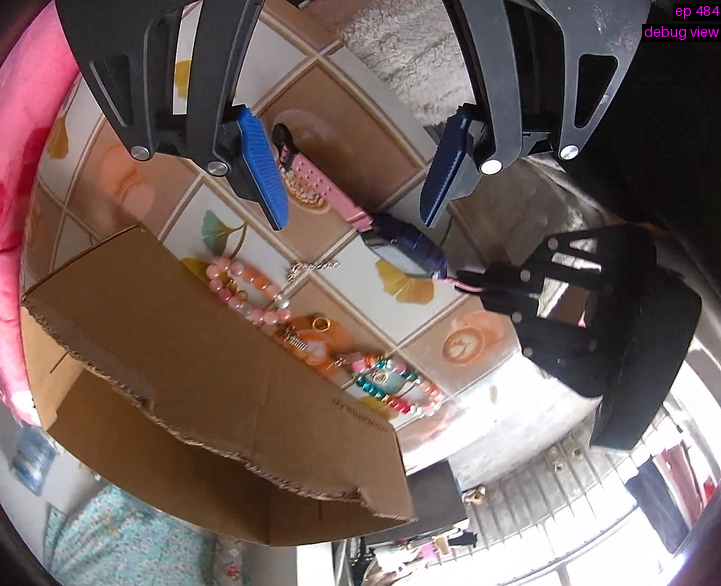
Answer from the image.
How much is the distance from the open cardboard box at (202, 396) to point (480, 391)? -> 0.269 metres
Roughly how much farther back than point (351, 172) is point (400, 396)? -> 0.096 metres
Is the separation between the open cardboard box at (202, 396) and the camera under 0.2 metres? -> yes
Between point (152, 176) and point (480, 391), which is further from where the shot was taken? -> point (480, 391)
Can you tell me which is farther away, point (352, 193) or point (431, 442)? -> point (431, 442)
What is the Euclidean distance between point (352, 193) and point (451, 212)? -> 0.066 metres
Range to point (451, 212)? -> 0.171 metres
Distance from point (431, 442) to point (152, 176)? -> 0.396 metres
